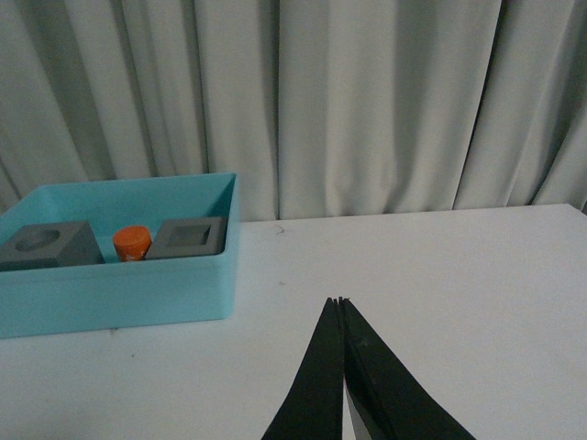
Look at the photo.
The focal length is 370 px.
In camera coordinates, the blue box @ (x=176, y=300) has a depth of 432 mm.
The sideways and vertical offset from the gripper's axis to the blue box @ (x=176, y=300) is 148 mm to the left and 225 mm down.
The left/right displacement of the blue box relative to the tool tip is 148 mm to the left.
